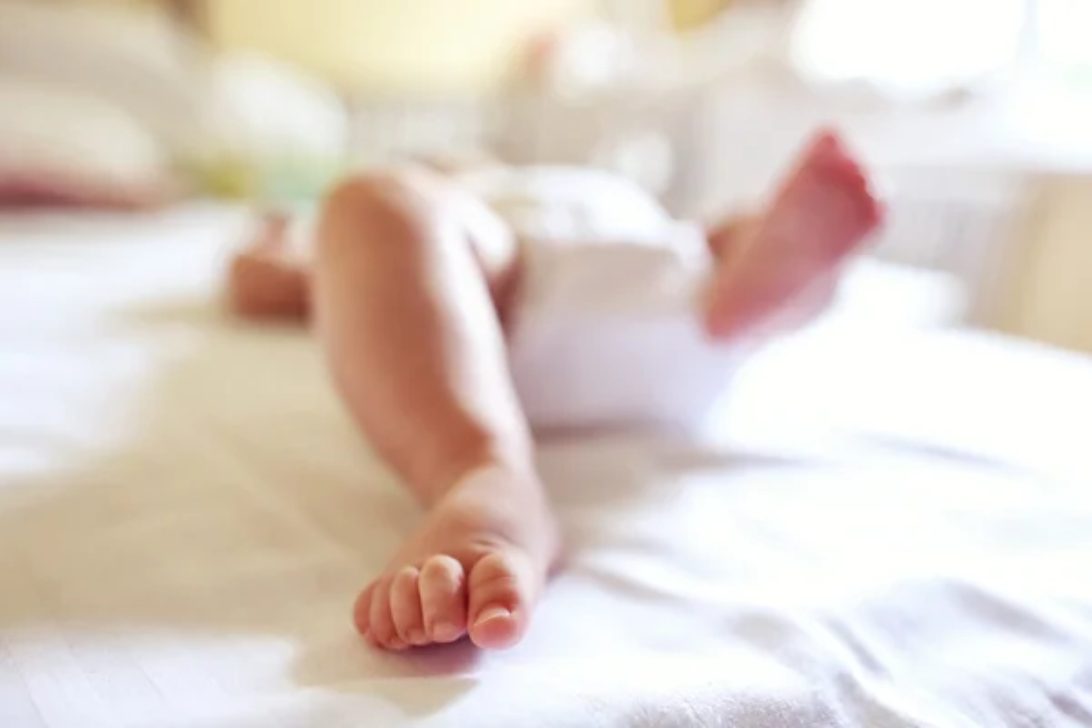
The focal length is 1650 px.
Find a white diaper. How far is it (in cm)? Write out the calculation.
Position in the image: (606, 303)
Opposite edges: (541, 168), (663, 424)
Apparent span = √((663 - 541)² + (424 - 168)²) = 284 px
True span ≈ 13.0 cm
Distance from the camera = focal length · true span / apparent span = 1650 · 13.0 / 284 = 75.5 cm
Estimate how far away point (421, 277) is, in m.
0.657
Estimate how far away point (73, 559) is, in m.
0.587
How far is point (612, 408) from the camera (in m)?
0.745
